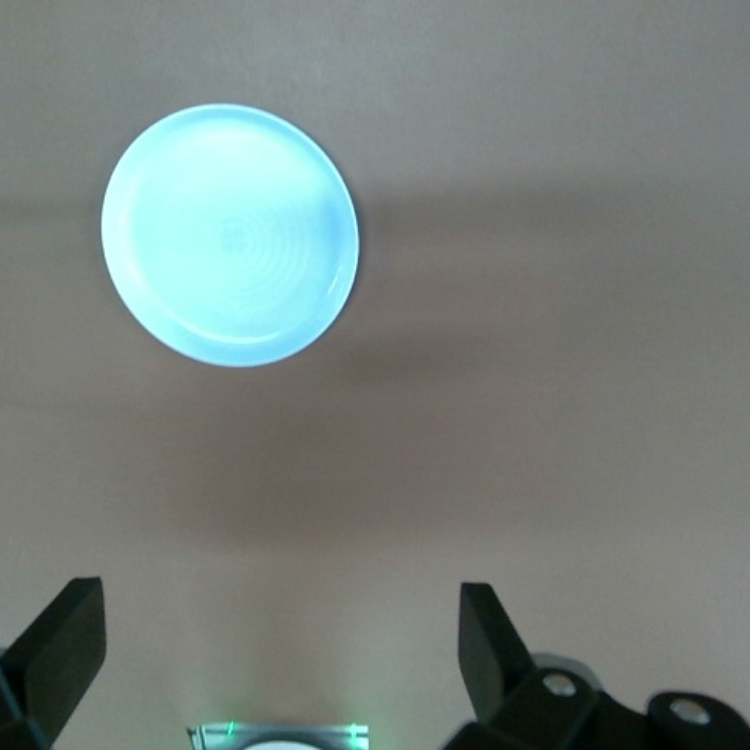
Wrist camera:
> What move do the gripper fingers need, in their own frame, to reach the plate at (232, 225)?
Left 2.2 inches, up 5.4 inches and forward 11.7 inches
